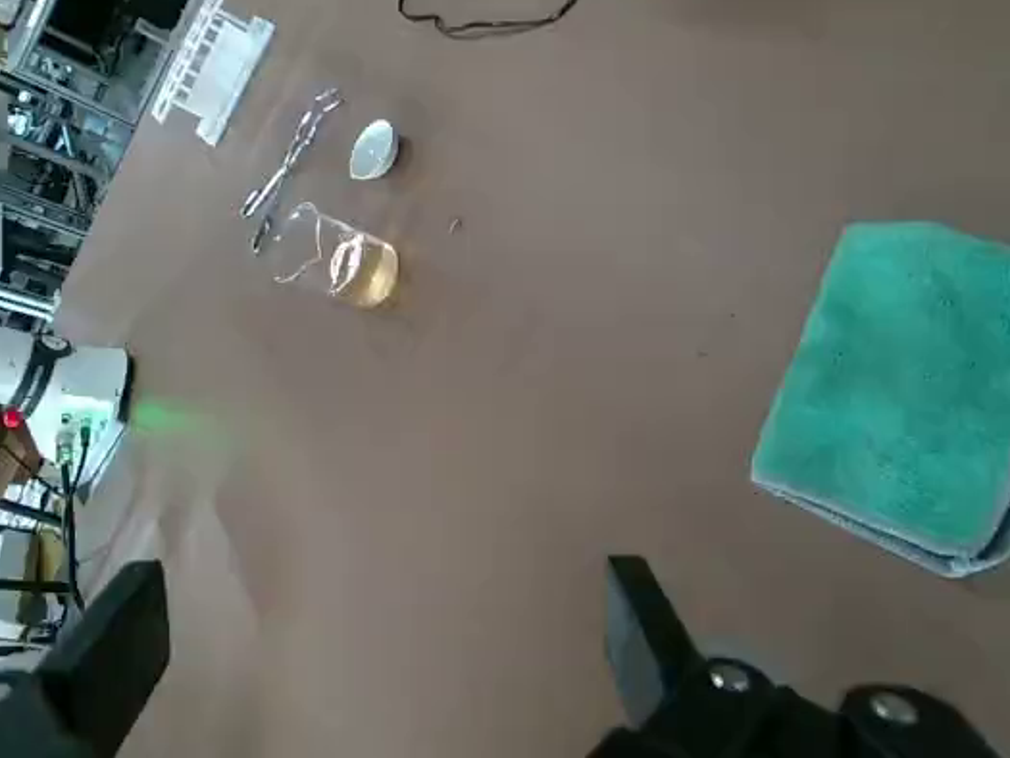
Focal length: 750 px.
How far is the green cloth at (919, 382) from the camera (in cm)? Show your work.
Physical span ~ 14.1 cm
Opposite edges: (871, 527), (968, 237)
Span in pixels = sqrt((968 - 871)**2 + (527 - 237)**2) = 306 px
Distance from the camera = focal length * physical span / span in pixels = 750 * 14.1 / 306 = 34.6 cm
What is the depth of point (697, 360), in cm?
44.9
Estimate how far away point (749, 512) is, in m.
0.397
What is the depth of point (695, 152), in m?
0.497
